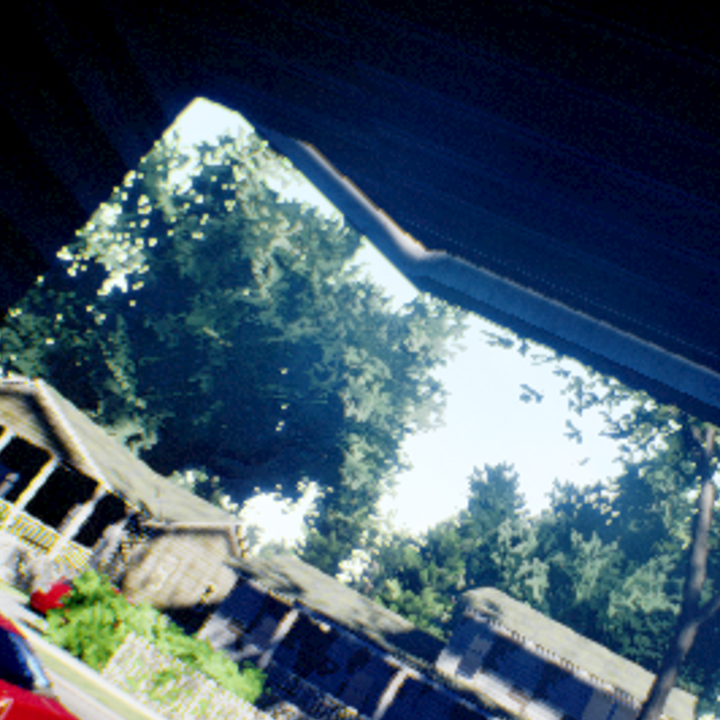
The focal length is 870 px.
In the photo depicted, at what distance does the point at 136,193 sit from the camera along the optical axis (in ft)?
254

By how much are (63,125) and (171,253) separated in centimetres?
6868

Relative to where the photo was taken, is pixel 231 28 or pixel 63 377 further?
pixel 63 377

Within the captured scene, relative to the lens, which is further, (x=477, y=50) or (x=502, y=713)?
(x=502, y=713)

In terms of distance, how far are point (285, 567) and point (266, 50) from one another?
1653 inches

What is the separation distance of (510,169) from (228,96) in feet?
4.28

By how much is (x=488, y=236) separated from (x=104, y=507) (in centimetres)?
4042

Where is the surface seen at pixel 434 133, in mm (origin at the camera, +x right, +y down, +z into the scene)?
(266, -754, 2981)

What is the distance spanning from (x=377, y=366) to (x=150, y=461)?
24.5 meters

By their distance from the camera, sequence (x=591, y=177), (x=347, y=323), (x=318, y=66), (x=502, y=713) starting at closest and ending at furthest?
(x=591, y=177) < (x=318, y=66) < (x=502, y=713) < (x=347, y=323)

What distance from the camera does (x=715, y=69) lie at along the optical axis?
203 centimetres

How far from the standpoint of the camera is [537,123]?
260 centimetres

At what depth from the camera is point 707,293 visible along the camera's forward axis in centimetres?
274

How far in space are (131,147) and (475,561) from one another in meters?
56.5

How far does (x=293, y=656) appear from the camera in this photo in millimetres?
38577

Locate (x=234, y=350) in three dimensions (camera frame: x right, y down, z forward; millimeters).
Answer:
(-9570, -629, 73142)

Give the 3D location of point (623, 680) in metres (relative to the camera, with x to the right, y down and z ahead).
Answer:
(11.37, 13.87, 35.19)

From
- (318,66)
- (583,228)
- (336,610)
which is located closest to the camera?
(583,228)

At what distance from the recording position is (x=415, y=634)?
4131 cm

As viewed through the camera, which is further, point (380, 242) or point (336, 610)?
point (336, 610)

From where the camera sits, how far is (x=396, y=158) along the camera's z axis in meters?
3.25

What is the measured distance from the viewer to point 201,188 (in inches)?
3052

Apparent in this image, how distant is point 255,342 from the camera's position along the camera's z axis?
264ft
